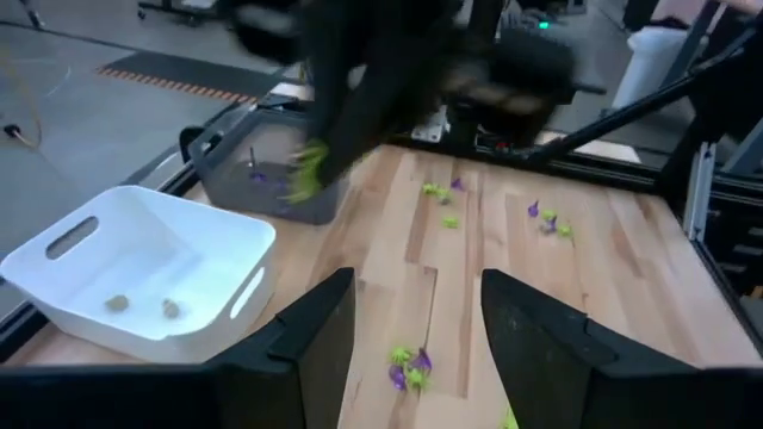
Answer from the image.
From the camera's view, the hand is located, with respect to the white bin near (155,248), on the right.
Which way the small purple trinket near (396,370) moves to reach the white bin near (155,248), left or right in the image: left.
From the camera's view, the grey bin near (244,186) is located, with respect to the hand, on the left.
Along the image's vertical axis, the small purple trinket is displaced from the grey bin near (244,186) in this direction: down.
For the small purple trinket versus the white bin near (155,248) in the camera frame, the vertical direction is down.
